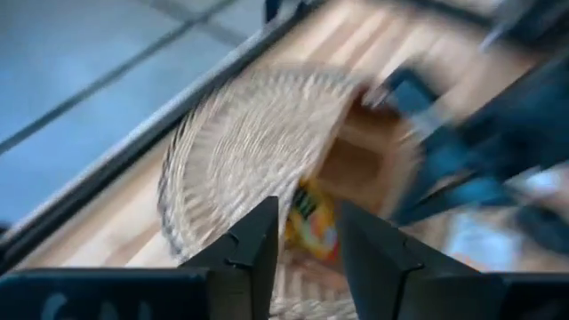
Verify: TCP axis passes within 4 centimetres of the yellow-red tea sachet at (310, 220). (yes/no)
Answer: no
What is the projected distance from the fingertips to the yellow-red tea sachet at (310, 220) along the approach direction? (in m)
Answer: Estimated 0.145 metres.
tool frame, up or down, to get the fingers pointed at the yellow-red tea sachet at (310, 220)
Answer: Shift down.
